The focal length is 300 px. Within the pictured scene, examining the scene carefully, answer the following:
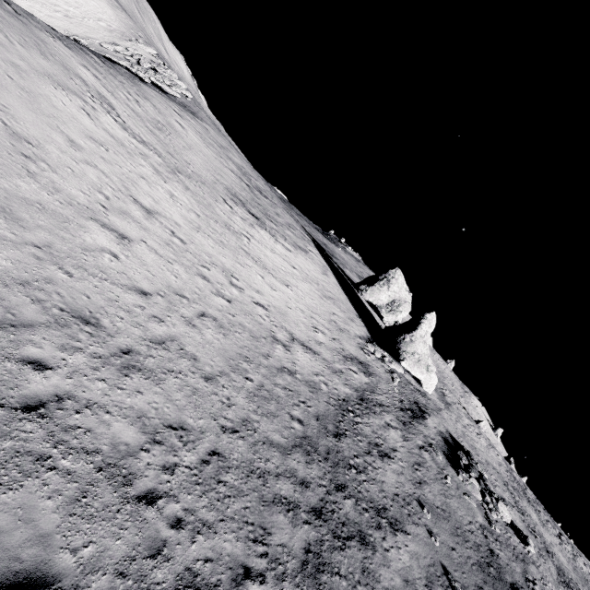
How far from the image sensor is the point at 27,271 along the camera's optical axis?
8180mm

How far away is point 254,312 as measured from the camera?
16.7m

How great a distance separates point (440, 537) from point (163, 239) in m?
19.5

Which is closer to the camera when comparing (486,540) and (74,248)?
(74,248)

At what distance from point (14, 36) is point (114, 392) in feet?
57.4

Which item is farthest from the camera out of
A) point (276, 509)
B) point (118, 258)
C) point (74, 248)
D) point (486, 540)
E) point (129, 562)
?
point (486, 540)

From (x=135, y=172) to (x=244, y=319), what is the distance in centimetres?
971

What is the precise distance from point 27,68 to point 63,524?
58.4 ft

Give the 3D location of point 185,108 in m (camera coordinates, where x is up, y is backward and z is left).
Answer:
(21.24, -33.56, 12.43)

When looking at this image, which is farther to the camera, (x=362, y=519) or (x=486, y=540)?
(x=486, y=540)

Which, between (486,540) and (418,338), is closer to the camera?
(486,540)

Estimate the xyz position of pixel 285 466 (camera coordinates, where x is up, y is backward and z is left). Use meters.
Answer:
(-6.31, -10.83, 0.36)

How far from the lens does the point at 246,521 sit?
328 inches

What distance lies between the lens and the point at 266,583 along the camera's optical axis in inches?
297

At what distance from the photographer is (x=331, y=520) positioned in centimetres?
1059

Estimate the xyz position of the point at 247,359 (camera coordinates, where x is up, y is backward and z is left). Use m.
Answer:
(-2.95, -13.56, 2.18)

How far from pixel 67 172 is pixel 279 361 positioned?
12.3 metres

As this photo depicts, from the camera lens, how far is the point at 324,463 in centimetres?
1240

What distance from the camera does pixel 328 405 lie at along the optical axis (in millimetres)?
15781

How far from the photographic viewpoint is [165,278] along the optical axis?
12672mm

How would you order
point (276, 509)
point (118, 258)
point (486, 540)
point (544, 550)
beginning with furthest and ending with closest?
point (544, 550) → point (486, 540) → point (118, 258) → point (276, 509)

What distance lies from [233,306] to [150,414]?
7.68 m

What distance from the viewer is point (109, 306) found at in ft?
31.7
